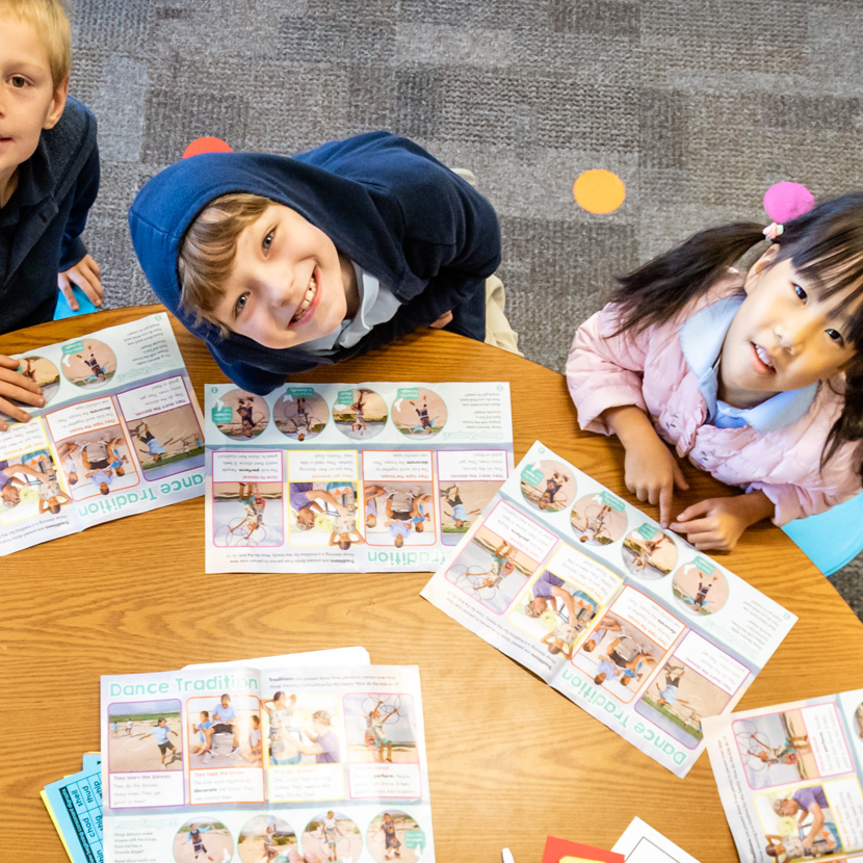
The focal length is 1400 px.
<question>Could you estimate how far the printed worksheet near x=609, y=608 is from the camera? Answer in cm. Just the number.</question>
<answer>170.7</answer>
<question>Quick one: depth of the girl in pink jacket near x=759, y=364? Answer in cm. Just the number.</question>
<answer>167.9</answer>
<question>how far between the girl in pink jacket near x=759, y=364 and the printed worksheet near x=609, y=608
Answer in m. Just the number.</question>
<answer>0.342</answer>
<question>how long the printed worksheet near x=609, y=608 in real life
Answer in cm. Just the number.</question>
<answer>38.1</answer>
